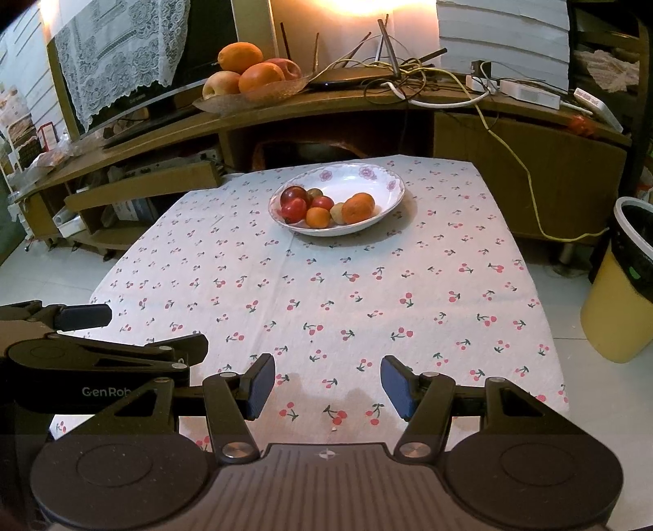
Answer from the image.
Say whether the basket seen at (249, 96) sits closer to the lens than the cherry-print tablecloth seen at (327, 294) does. no
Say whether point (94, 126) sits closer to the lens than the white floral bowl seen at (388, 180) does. no
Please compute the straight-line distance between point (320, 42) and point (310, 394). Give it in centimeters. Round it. 90 cm
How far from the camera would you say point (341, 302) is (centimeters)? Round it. 30 cm
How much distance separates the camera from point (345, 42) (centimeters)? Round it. 65 cm
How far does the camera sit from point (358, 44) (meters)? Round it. 0.62 m
